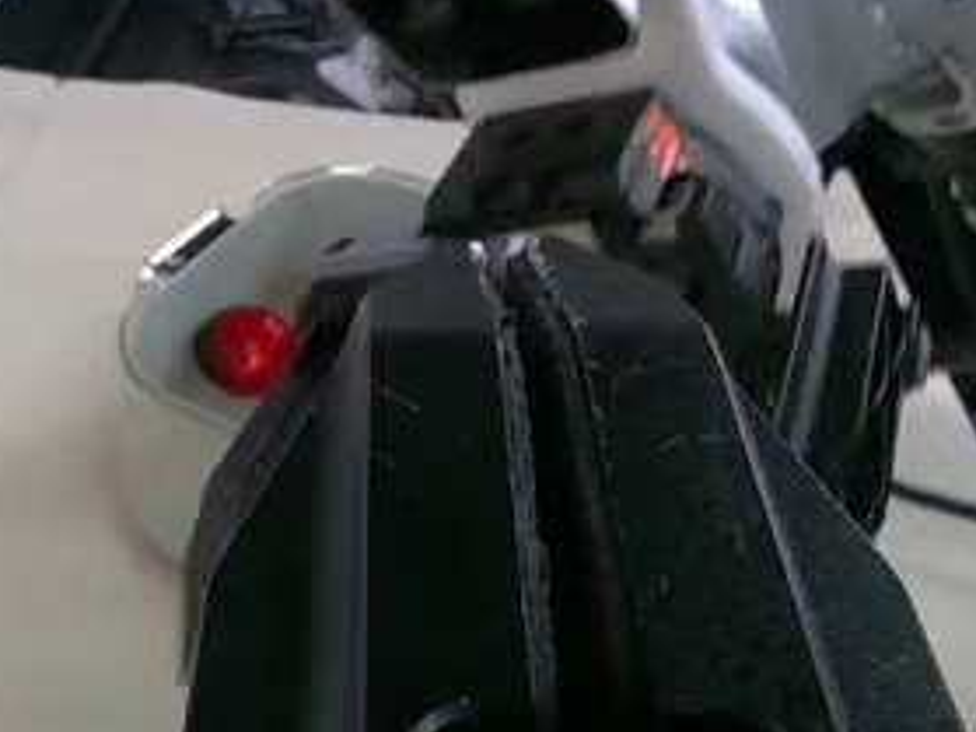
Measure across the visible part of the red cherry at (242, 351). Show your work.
Actual size ≈ 2.8 cm
Endpoints: (213, 381), (277, 317)
Apparent size = sqrt((277 - 213)^2 + (381 - 317)^2) = 91 px
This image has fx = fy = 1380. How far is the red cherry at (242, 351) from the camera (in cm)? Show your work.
Depth = focal length * actual size / apparent size = 1380 * 2.8 / 91 = 42.5 cm
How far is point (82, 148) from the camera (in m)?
0.620
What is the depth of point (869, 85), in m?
0.293
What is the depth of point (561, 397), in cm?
7.3
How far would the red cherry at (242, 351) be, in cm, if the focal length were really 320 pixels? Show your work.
Depth = focal length * actual size / apparent size = 320 * 2.8 / 91 = 9.8 cm
